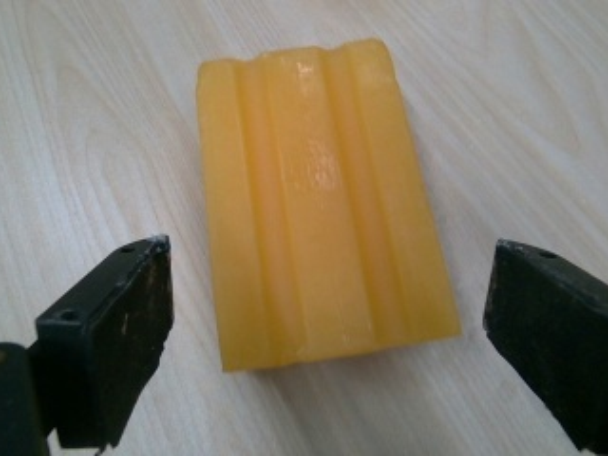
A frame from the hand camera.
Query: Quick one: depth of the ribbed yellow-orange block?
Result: 12.6 cm.
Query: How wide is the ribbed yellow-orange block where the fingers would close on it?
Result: 7.2 cm.
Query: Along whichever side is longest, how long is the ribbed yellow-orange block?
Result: 10.6 cm.
